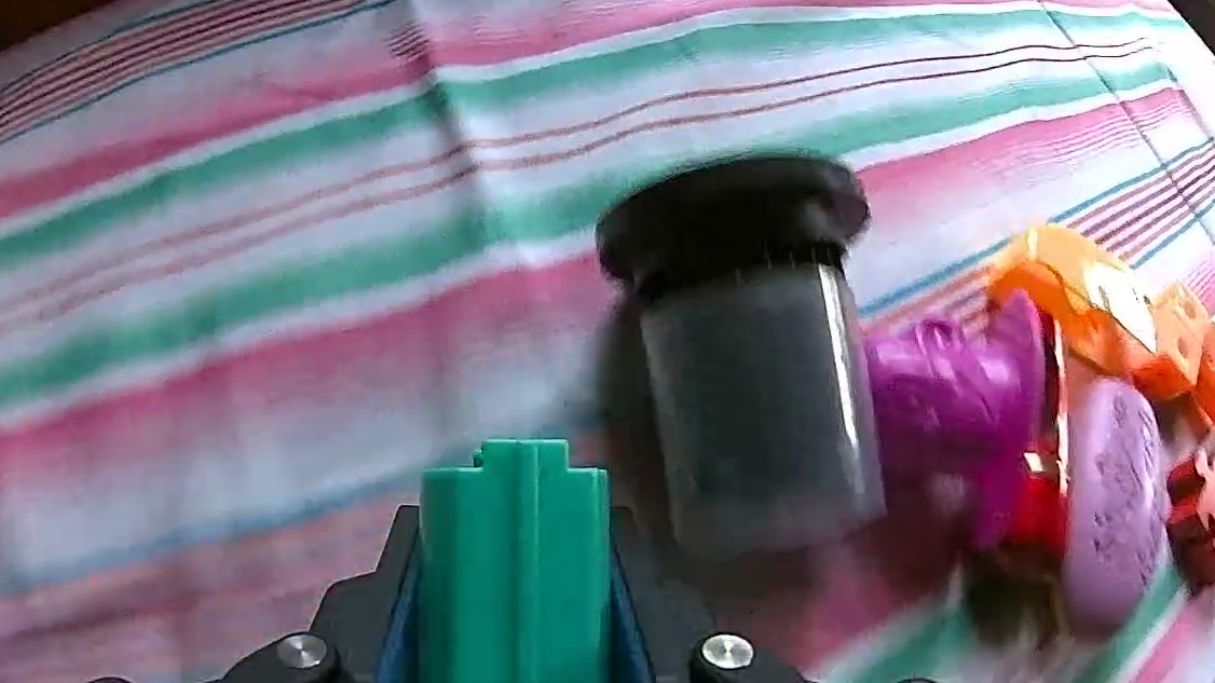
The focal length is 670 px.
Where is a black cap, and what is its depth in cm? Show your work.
Position in the image: (756, 212)
Endpoints: (721, 162), (741, 272)
Apparent size = √((741 − 721)² + (272 − 162)²) = 112 px
Real size ≈ 1.9 cm
Depth = focal length × real size ÷ apparent size = 670 × 1.9 ÷ 112 = 11.4 cm
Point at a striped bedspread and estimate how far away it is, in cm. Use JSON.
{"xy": [158, 299], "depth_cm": 14.9}
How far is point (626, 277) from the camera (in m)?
0.124
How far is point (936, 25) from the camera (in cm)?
21.1
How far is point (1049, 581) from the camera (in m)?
0.113
